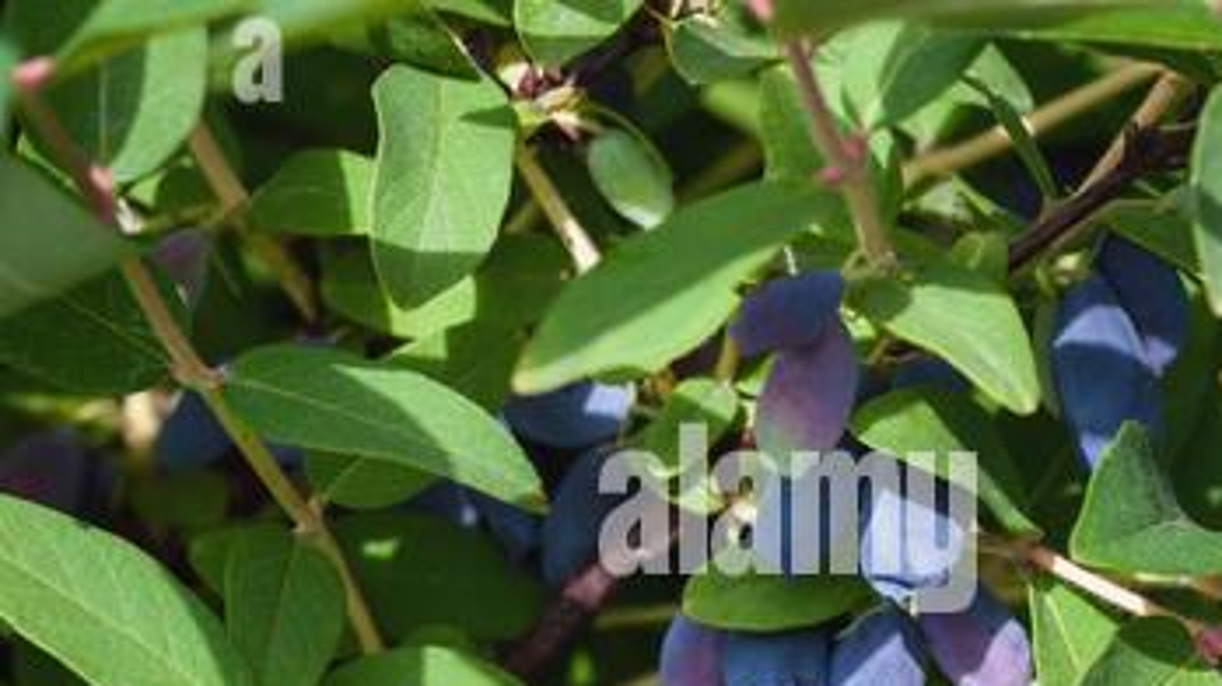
Find the distance between the brown branch near (x=1104, y=190) and the camera. Give it in millimeters.

401 mm.

Can you estimate how far the thin twig near (x=201, y=372) is from the brown branch near (x=1104, y=190) (millimeters)?

89 mm.

Depth to the thin twig near (x=201, y=372), please. Give it in millimeters.

400 mm.

I'd like the distance from the camera to pixel (x=1087, y=365). Give it in millimeters.

406 mm.

